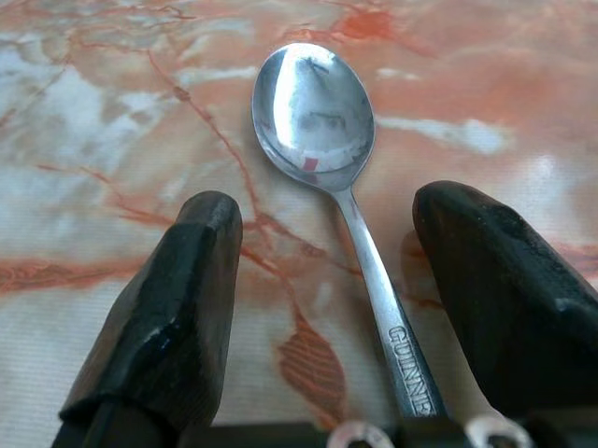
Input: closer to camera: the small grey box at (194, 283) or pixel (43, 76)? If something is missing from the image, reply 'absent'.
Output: absent
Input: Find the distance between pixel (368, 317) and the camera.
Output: I'd estimate 9.5cm.
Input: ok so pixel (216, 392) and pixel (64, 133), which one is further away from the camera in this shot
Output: The more distant is pixel (64, 133).
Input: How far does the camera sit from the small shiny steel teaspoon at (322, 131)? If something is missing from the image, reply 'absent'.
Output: It's 11.9cm away.
